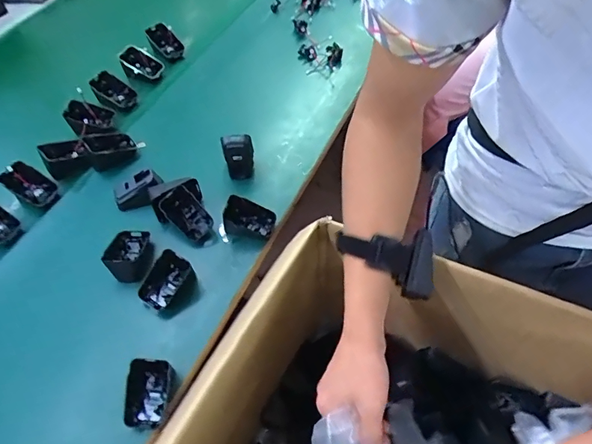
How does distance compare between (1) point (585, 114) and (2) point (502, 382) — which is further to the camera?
(2) point (502, 382)

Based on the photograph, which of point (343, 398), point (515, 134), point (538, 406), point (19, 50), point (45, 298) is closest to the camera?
point (343, 398)

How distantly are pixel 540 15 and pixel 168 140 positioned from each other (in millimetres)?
657

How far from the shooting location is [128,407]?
1.463 ft

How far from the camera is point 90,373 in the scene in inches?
26.44

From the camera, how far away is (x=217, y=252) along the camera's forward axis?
1.932 ft

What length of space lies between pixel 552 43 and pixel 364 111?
187 mm

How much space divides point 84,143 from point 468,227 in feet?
1.830

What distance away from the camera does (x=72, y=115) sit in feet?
2.371

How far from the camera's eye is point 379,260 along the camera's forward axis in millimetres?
422

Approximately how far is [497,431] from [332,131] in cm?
50.2

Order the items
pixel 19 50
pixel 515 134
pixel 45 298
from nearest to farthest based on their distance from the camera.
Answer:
pixel 515 134 → pixel 45 298 → pixel 19 50

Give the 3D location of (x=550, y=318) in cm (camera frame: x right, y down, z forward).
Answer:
(27.4, 10.4, 45.5)

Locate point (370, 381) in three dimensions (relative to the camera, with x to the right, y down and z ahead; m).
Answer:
(0.072, 0.154, 0.410)

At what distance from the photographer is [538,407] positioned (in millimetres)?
560

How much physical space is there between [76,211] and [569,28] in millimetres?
623

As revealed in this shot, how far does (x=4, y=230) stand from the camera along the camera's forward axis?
23.82 inches

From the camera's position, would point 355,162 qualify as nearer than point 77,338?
Yes

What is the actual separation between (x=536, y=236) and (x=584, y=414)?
7.90 inches

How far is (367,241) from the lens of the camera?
1.385 ft

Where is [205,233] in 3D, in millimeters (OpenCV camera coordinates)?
(-121, 16, 592)

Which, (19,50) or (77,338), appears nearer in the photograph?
(77,338)

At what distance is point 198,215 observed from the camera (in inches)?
23.59
